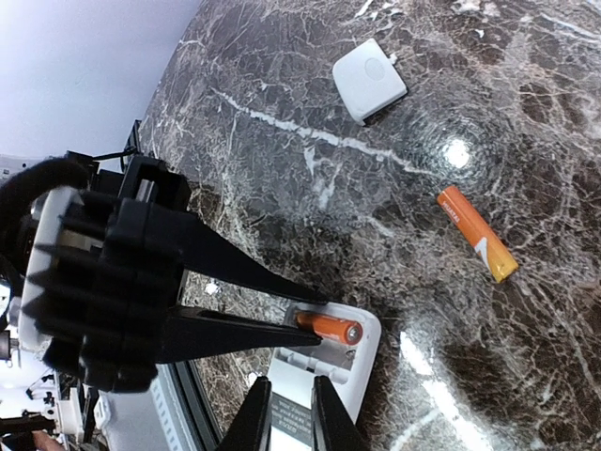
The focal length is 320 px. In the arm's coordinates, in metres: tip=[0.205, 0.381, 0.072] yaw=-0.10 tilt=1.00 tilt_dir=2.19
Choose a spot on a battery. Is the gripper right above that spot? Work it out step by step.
Battery: at (343, 331)
Spot straight below the gripper: (374, 365)
Offset right in the picture ≈ -0.006 m
Offset up in the picture ≈ 0.017 m
Picture right, in the arm's axes = (cos(yaw), sin(yaw)) = (cos(-0.10), sin(-0.10)) = (0.995, -0.100)
Picture up, in the arm's axes = (-sin(yaw), cos(yaw)) = (0.100, 0.995)
Move = offset right × picture right + offset up × picture up = -0.006 × (0.995, -0.100) + 0.017 × (0.100, 0.995) = (-0.004, 0.018) m
Goal = tip + move = (0.205, 0.381) + (-0.004, 0.018) = (0.201, 0.399) m
Distance to move = √((-0.004)² + 0.018²) = 0.018 m
Lined up (within 0.02 m)? 0.018 < 0.02, so yes
